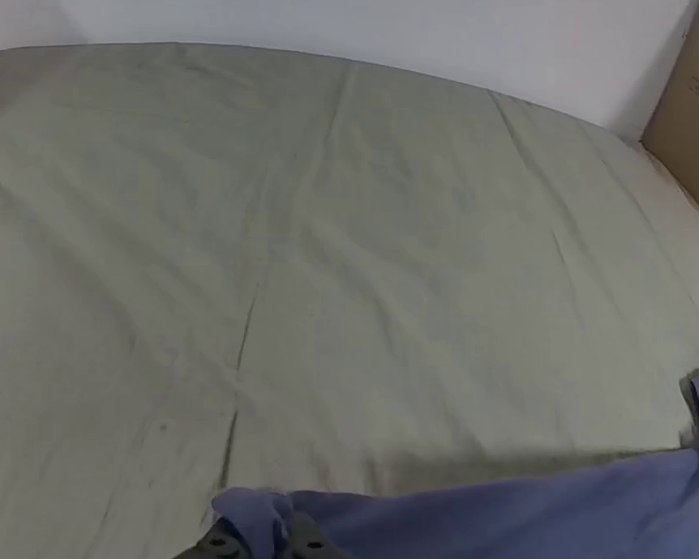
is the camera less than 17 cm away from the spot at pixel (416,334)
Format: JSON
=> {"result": false}
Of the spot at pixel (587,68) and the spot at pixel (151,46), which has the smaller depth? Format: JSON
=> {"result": "spot at pixel (151,46)"}
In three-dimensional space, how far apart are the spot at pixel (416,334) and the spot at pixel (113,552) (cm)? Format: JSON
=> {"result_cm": 23}
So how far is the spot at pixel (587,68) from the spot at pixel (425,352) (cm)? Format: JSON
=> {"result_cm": 91}
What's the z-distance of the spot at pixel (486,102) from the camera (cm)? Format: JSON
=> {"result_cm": 80}
